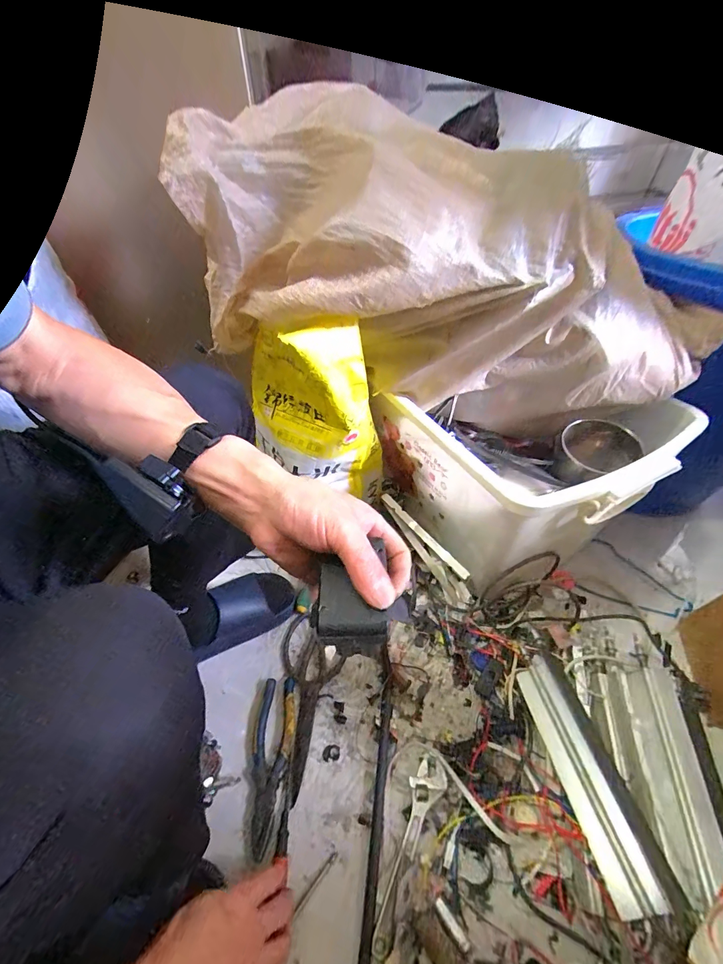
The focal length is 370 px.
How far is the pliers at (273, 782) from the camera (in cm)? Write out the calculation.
Edges: (271, 679), (258, 863)
Physical size across the line of sight ≈ 26.5 cm
Size in pixels = sqrt((271 - 258)^2 + (863 - 679)^2) = 184 px
Distance = focal length * physical size / size in pixels = 370 * 26.5 / 184 = 53.3 cm
